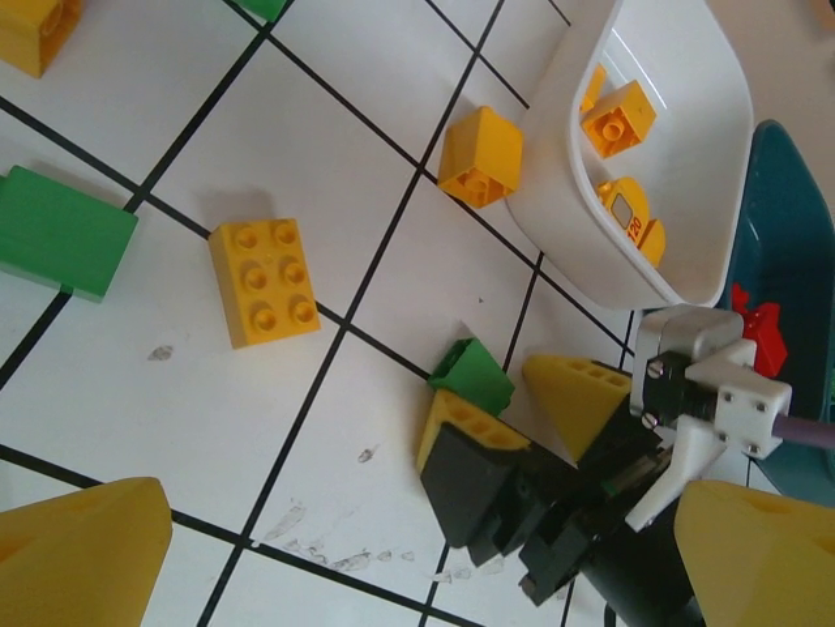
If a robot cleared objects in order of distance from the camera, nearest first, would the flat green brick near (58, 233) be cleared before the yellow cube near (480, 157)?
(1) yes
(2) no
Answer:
(1) yes
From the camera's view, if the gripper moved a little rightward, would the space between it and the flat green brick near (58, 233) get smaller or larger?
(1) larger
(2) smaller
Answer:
(1) larger
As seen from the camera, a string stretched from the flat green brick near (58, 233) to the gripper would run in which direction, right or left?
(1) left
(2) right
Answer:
(2) right
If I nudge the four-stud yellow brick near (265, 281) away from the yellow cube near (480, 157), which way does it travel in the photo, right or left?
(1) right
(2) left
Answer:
(2) left
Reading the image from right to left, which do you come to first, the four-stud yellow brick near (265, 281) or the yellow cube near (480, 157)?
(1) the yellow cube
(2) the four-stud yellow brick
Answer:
(1) the yellow cube
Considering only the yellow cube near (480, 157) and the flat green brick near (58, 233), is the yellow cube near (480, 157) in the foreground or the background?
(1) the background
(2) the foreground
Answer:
(1) the background
